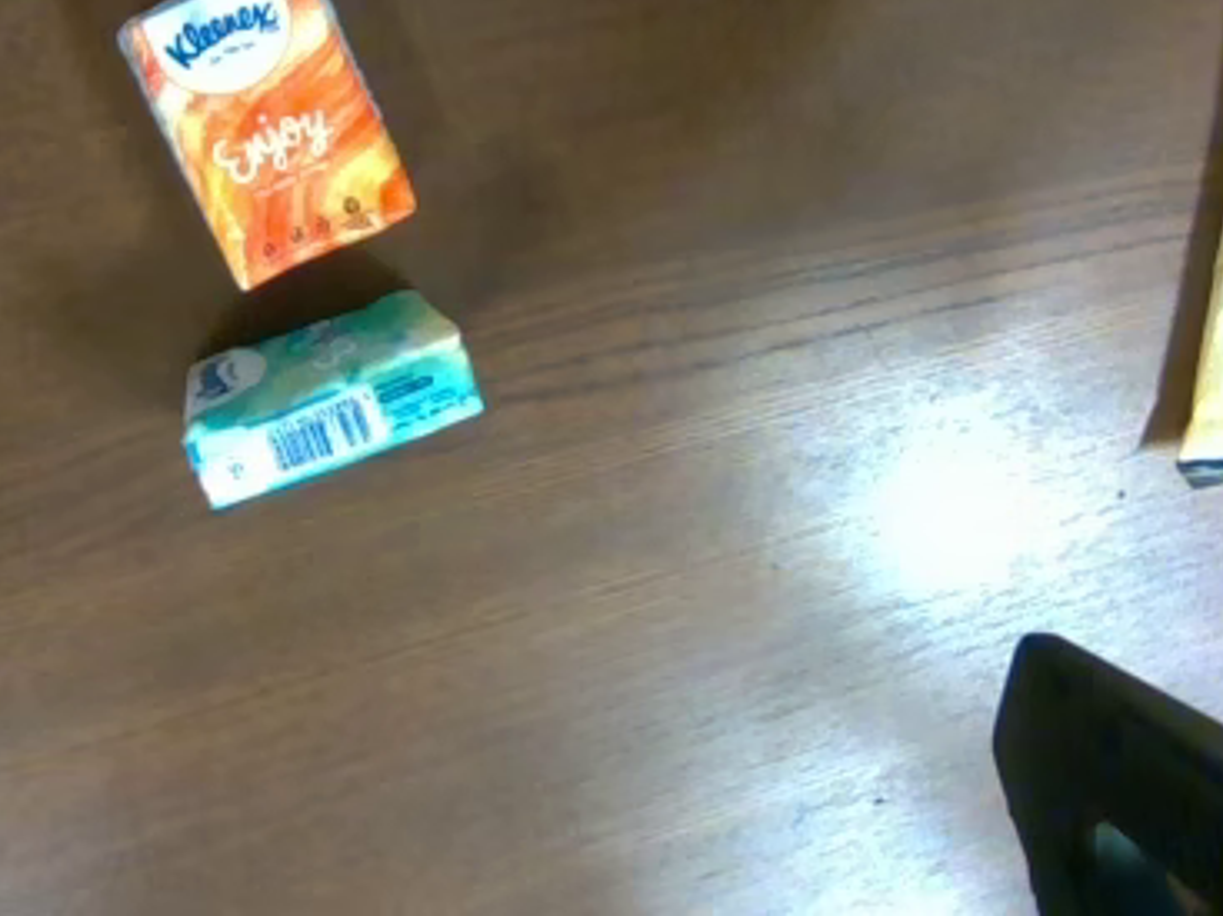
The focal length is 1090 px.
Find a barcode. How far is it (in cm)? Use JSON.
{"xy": [321, 434], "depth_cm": 27.3}
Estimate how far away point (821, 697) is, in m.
0.395
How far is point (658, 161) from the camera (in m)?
0.339
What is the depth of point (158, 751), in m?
0.338
